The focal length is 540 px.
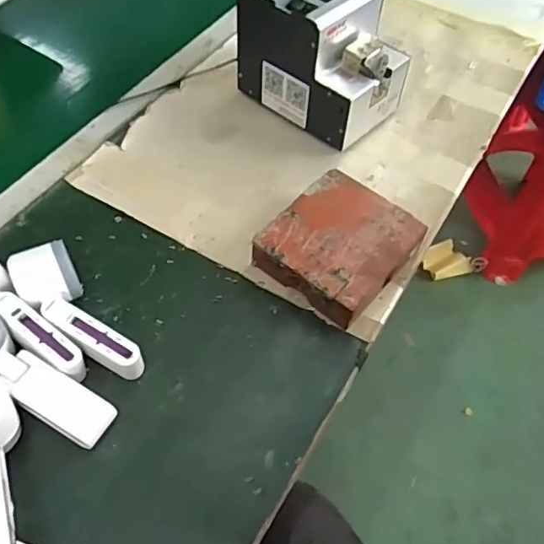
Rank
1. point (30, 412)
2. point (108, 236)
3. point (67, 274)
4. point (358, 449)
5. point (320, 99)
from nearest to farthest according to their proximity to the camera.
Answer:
1. point (30, 412)
2. point (67, 274)
3. point (108, 236)
4. point (320, 99)
5. point (358, 449)

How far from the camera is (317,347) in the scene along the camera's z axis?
0.53 meters

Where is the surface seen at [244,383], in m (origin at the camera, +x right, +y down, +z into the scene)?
(-0.026, 0.106, 0.507)

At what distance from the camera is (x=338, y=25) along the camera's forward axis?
0.63 metres

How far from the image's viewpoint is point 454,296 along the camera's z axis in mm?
1454

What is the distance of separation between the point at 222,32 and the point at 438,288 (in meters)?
0.93

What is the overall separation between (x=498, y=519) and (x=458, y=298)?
56.6cm

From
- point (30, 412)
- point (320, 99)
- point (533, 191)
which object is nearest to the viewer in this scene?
point (30, 412)

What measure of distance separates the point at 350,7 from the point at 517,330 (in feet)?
3.49

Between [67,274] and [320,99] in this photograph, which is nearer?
[67,274]

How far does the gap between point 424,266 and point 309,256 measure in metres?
1.03

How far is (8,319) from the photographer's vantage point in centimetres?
48.3

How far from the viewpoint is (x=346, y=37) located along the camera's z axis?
65.1cm

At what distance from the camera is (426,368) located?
1.27 m

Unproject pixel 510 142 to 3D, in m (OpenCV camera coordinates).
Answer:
(0.725, -0.389, 1.686)

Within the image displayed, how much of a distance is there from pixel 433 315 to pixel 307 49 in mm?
903

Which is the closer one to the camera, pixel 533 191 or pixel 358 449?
pixel 358 449

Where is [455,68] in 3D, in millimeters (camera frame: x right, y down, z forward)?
(267, -293, 812)

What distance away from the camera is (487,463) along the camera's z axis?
3.800 feet

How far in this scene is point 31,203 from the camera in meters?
0.62

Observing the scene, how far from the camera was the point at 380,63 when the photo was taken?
2.190 feet

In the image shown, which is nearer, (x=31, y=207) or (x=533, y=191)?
(x=31, y=207)

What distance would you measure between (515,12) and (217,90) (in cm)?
52.5
